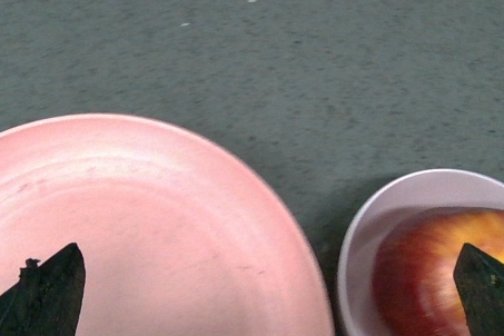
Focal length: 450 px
Measure how far the bowl @ 364,238 is from the gripper's fingertips. Report lengths in cm.

roughly 13.6 centimetres

Measure how far the plate @ 148,262 is from the gripper's fingertips. Report lengths in cm.

roughly 14.0 centimetres

Measure how far the apple @ 426,290 is from the gripper's fingertips. Report lengths in cm.

roughly 10.9 centimetres

